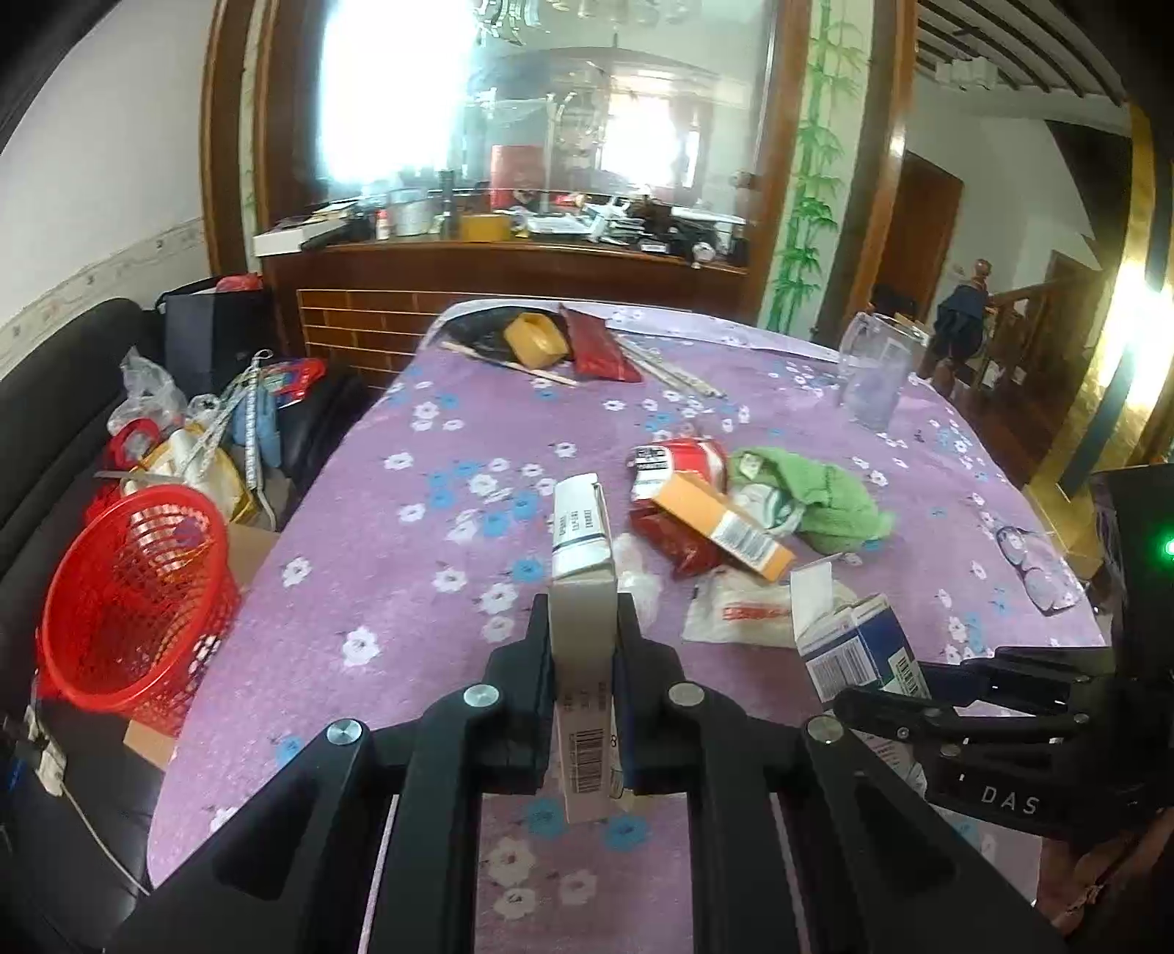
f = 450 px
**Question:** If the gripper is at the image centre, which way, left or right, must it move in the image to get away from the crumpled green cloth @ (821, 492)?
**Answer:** left

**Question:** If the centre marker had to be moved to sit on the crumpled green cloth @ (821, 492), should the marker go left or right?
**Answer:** right

